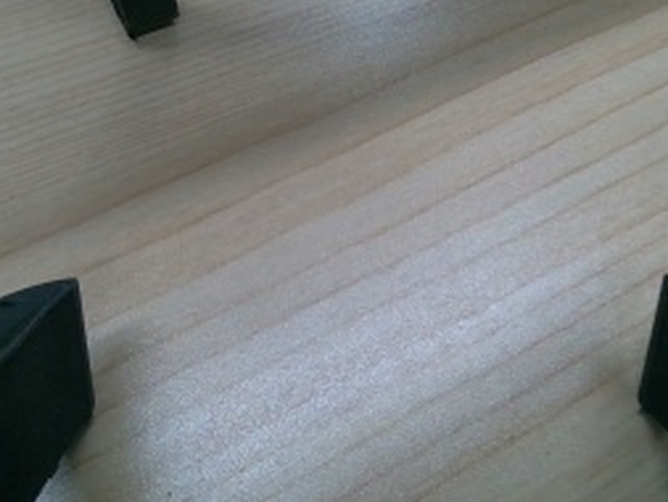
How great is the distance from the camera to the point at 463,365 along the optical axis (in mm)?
131

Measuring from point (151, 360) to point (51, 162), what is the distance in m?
0.065

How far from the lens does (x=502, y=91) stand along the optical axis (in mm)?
168

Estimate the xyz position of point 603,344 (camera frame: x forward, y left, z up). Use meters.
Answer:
(0.135, -0.062, -0.022)

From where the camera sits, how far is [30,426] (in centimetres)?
7.7

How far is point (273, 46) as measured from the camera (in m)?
0.174

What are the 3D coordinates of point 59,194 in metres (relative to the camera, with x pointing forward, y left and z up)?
(0.148, 0.073, 0.015)

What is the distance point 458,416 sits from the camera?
0.126 metres

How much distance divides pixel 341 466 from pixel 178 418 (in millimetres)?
37

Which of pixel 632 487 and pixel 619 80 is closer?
pixel 632 487

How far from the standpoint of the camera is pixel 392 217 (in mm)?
148

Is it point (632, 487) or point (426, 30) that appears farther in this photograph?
point (426, 30)

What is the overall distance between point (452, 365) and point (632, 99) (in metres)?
0.097

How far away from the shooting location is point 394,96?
0.166m

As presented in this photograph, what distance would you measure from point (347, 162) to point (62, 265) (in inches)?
3.06

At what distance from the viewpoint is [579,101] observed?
16.7cm

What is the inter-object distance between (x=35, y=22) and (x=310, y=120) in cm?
9.5

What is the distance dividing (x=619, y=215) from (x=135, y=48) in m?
0.144

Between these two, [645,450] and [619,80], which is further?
[619,80]

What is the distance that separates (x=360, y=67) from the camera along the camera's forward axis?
6.72 inches

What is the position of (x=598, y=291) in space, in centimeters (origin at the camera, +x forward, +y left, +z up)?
(14.1, -6.3, -1.0)
